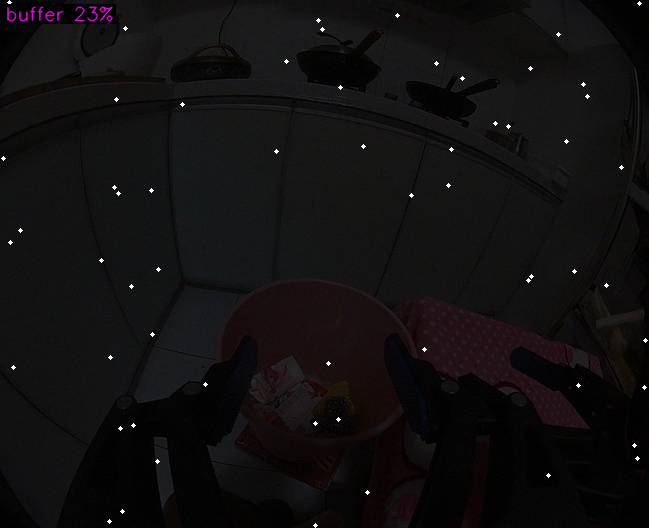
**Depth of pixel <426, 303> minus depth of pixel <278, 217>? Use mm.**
-422 mm.

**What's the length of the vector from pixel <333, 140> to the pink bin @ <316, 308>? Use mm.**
501 mm.

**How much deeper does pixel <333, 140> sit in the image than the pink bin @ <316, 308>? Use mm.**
266 mm.

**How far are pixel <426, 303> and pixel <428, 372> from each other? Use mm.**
277 mm.

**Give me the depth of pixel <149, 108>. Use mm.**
420 mm.

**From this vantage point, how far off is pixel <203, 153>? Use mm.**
618 mm.

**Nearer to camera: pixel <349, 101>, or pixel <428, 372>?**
Pixel <428, 372>.

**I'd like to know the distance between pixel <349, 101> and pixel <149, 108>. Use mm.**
538 mm.

